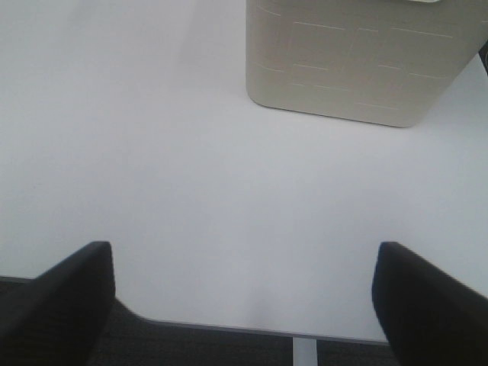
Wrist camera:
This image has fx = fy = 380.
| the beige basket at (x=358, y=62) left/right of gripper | right |
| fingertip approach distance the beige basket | 273 millimeters |
